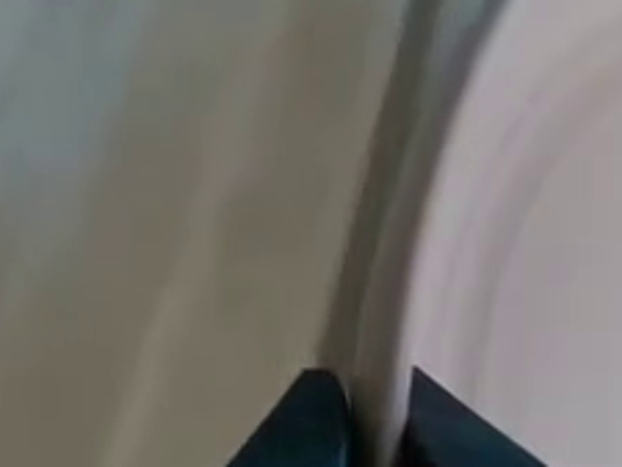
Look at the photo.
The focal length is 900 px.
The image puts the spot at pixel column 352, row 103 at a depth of 34.0 cm.
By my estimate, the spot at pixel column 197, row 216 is 29.4 cm from the camera.
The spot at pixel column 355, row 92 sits 34.2 cm from the camera.
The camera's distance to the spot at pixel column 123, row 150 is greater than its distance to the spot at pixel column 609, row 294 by 14.2 cm.
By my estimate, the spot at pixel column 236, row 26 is 31.9 cm from the camera.
